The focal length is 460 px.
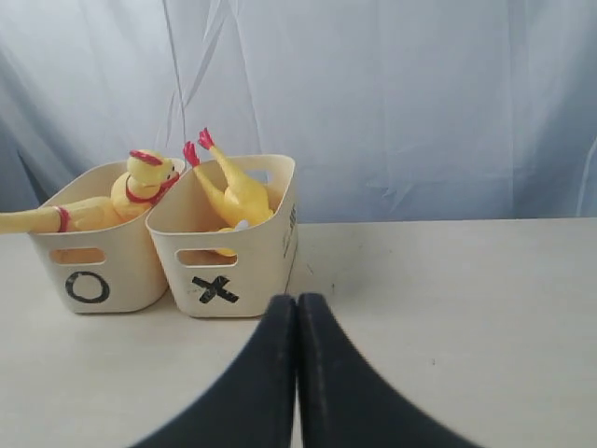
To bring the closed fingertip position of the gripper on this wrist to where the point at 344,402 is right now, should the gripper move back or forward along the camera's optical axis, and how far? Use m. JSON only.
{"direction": "back", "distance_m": 0.050}

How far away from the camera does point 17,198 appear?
4.297 feet

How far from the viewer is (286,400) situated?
0.244 feet

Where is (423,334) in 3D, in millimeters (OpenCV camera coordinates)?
(151, 156, 553)

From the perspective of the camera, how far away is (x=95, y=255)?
615 millimetres

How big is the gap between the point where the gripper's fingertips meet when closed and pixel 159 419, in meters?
0.447

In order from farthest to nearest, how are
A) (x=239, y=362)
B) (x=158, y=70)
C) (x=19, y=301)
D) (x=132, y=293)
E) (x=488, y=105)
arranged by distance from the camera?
1. (x=158, y=70)
2. (x=488, y=105)
3. (x=19, y=301)
4. (x=132, y=293)
5. (x=239, y=362)

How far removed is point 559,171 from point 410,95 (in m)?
0.295

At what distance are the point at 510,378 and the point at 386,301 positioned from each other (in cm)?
17.3

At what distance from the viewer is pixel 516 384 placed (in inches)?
18.78

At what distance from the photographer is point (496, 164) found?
834 mm

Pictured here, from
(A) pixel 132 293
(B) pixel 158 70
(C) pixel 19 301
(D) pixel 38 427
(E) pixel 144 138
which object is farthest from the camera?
(E) pixel 144 138

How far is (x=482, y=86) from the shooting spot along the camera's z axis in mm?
772

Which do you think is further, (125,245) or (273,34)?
(273,34)

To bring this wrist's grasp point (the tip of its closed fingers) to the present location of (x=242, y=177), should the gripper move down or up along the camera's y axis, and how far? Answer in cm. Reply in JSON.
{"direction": "up", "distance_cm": 7.3}

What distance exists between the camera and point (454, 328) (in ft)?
1.824

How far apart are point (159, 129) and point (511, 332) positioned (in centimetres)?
73.3

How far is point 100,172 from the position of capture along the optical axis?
792mm

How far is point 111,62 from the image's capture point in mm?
892

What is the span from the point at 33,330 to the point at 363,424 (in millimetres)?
716

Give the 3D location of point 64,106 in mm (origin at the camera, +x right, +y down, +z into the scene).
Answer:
(-489, -205, 975)

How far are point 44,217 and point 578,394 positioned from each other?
65.5cm

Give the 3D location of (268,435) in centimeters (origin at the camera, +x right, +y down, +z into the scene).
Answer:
(-0.4, 3.0, 6.1)

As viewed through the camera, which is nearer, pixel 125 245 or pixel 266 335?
pixel 266 335

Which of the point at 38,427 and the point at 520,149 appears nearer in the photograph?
the point at 38,427

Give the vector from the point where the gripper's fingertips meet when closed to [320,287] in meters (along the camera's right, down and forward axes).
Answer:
(0.034, 0.087, 0.535)

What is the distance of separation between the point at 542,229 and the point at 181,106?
0.677 m
